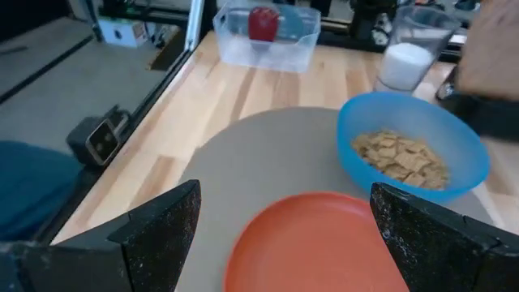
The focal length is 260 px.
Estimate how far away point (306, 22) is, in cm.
57.0
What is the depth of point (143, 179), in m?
0.33
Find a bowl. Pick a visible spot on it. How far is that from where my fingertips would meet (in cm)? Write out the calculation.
Where the fingertips would meet: at (289, 192), depth: about 10.9 cm
Bowl: at (413, 154), depth: about 33.5 cm
Forward = object depth - fingertip depth = 33.5 - 10.9 = 22.6 cm
Right of the fingertips: about 18.2 cm
Down from the fingertips: about -1.0 cm
Distance = sqrt(forward^2 + right^2 + down^2) = sqrt(22.6^2 + 18.2^2 + (-1.0)^2) = 29.0 cm
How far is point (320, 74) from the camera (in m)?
0.53
